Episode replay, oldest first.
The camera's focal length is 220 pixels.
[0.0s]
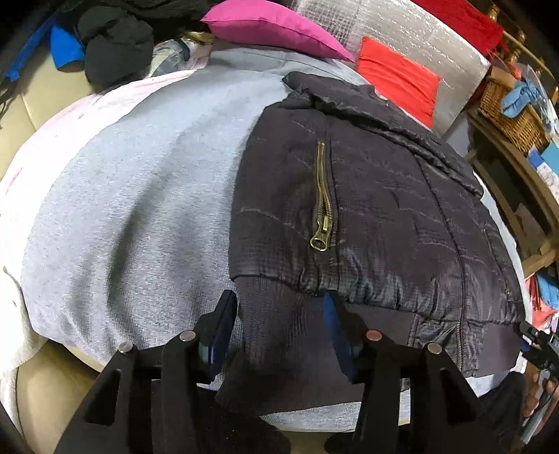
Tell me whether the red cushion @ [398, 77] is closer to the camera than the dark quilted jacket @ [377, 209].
no
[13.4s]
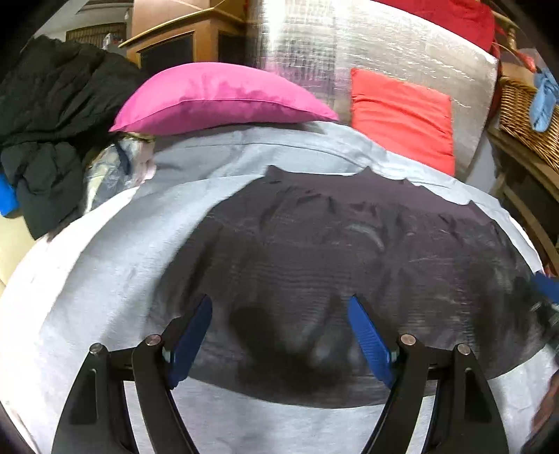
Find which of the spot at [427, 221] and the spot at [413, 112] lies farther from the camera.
spot at [413, 112]
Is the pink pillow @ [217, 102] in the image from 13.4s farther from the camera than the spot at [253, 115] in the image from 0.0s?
yes
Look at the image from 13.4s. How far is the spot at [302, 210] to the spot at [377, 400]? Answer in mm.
183
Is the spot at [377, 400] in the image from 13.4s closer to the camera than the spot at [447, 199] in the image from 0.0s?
yes
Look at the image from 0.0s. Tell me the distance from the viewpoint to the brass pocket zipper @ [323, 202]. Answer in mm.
149
